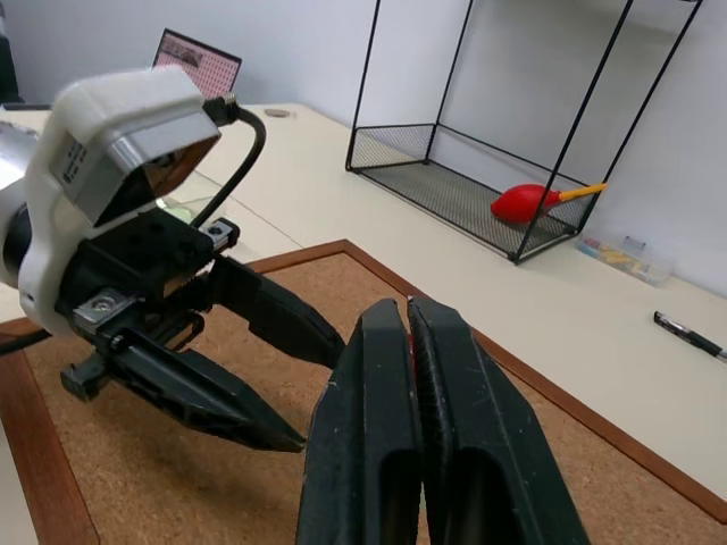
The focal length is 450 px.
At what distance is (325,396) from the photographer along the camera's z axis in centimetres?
6.9

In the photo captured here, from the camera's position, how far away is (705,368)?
1.295ft

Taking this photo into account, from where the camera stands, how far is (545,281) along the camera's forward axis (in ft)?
1.589

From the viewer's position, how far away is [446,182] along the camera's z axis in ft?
2.192

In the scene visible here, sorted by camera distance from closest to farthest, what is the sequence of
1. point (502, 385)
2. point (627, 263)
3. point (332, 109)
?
point (502, 385), point (627, 263), point (332, 109)

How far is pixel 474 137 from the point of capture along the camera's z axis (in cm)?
63.0

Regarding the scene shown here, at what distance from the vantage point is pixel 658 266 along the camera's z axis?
53.1cm

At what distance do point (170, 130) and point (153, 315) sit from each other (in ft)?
0.239

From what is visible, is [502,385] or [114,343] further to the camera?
[114,343]

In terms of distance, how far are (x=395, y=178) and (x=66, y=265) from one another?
1.707 feet

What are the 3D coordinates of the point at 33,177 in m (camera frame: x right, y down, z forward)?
(-0.099, -0.030, 0.134)

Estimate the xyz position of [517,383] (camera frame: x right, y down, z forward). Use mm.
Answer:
(113, 77, 314)

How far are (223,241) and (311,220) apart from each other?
0.289 m

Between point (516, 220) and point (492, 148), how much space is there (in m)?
0.113

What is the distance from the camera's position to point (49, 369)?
0.796 ft

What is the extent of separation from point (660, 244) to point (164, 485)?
1.857 feet

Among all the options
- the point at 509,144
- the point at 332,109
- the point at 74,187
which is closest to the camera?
the point at 74,187

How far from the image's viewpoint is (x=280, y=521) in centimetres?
19.8

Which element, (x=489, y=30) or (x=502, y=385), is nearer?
(x=502, y=385)

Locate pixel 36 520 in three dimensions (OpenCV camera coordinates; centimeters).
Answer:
(-13.1, 10.0, 18.1)

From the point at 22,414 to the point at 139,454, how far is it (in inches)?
2.50

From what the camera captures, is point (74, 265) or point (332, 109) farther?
point (332, 109)

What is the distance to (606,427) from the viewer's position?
0.291 metres
